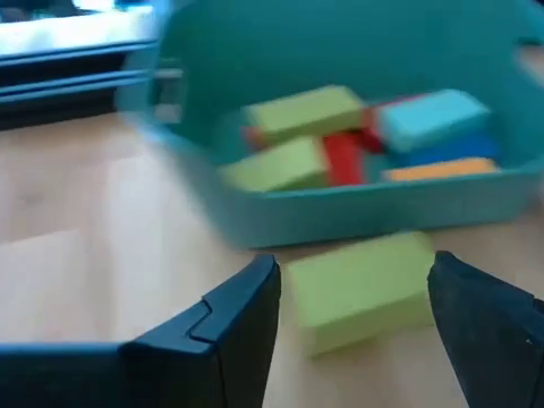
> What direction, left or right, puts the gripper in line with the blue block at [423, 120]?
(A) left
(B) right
(B) right
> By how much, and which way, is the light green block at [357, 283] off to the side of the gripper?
right: 0.5cm
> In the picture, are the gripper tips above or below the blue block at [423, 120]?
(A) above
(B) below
(B) below
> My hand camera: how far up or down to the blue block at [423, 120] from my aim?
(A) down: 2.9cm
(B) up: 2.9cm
(B) up: 2.9cm
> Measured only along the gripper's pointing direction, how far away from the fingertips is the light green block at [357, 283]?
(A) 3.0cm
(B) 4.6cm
(A) 3.0cm
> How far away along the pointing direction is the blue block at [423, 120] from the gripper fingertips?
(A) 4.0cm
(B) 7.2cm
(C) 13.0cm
(C) 13.0cm
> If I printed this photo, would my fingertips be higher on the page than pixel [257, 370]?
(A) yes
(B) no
(A) yes
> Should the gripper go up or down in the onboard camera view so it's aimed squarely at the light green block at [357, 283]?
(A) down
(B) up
(A) down
